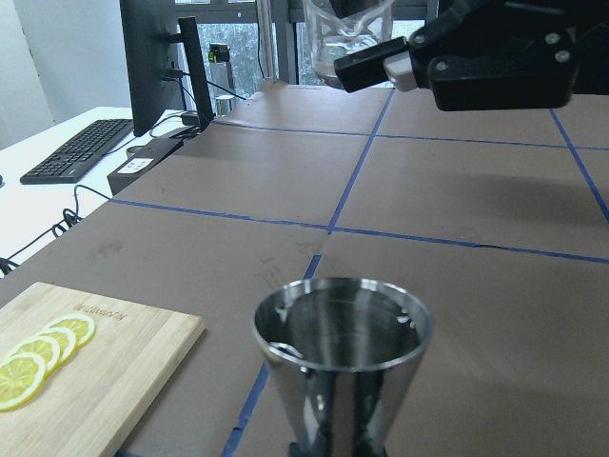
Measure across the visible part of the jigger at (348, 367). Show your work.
Actual size ≈ 4.5 cm
Endpoints: (267, 367), (418, 367)
Size in pixels = 418 - 267 = 151 px
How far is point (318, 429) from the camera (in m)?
0.132
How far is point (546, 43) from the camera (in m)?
0.186
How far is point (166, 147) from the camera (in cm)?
106.5
